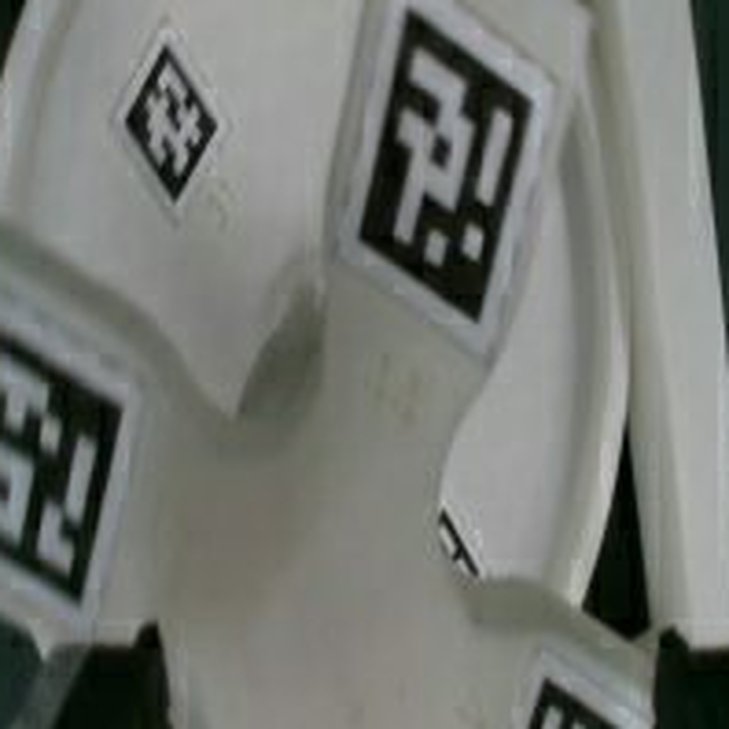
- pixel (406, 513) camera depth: 0.089 metres
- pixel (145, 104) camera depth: 0.186 metres
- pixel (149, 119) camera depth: 0.186 metres
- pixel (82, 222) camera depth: 0.188 metres
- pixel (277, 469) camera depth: 0.087 metres
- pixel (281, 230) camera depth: 0.194 metres
